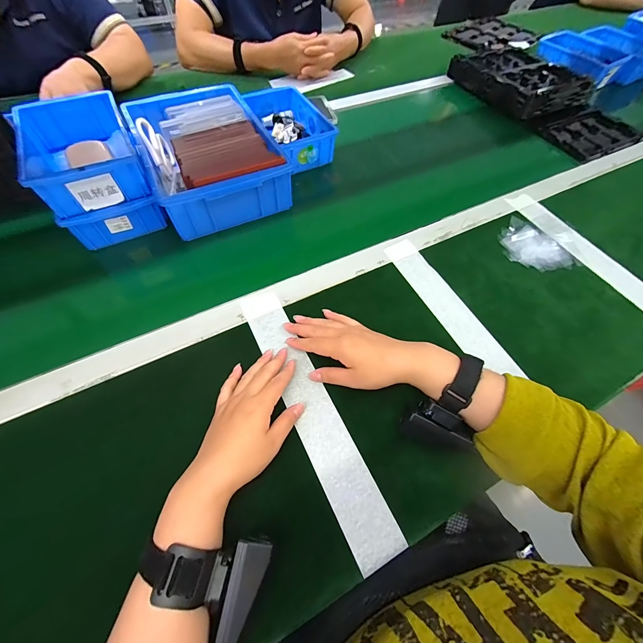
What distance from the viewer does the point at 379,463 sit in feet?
1.051

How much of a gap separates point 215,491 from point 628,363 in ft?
1.672

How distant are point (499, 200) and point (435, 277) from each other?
0.238m

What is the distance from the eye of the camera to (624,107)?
91.4 centimetres

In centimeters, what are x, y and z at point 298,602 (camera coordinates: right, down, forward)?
(-2.0, 25.3, 27.1)

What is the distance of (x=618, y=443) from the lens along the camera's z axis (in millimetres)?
273

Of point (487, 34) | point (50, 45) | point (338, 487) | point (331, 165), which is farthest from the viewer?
point (487, 34)

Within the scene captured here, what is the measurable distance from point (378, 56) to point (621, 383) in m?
0.978

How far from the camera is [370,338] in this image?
347mm

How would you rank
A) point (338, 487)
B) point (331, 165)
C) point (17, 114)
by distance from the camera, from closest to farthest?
point (338, 487)
point (17, 114)
point (331, 165)

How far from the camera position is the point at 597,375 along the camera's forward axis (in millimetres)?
379

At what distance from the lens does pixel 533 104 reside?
675mm

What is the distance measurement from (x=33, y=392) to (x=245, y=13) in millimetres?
1049

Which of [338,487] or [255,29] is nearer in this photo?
[338,487]

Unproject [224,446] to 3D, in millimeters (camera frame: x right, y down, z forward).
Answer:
(-90, 116, 280)

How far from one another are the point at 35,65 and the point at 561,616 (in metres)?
1.261

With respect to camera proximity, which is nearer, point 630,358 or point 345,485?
point 345,485

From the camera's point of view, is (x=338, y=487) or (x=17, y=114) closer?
(x=338, y=487)

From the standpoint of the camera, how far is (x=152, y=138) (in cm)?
52.9

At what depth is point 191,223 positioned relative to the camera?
1.506 ft

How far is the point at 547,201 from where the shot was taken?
58.7 centimetres

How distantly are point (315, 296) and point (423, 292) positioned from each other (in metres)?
0.159

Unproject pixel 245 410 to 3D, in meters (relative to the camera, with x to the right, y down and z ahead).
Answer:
(-0.077, 0.090, 0.303)
